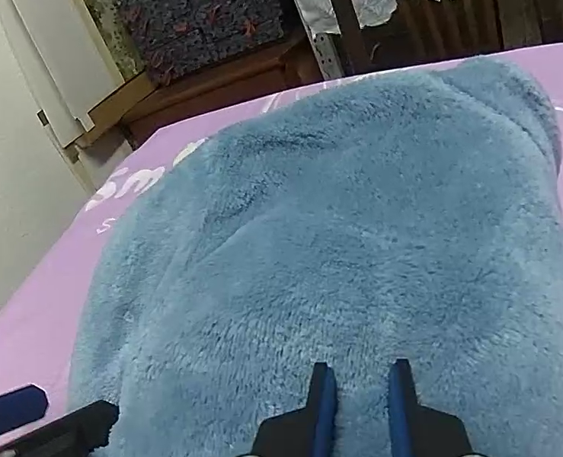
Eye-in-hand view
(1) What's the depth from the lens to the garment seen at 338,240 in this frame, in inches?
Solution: Estimated at 5.3 in.
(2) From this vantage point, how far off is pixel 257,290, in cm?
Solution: 13.0 cm or so.
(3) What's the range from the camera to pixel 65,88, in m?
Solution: Approximately 1.184 m.
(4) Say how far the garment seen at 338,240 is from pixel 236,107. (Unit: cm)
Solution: Around 41.2 cm.
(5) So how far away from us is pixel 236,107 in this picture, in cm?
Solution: It's roughly 51.7 cm from the lens.
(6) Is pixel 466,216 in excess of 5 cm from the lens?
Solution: Yes.
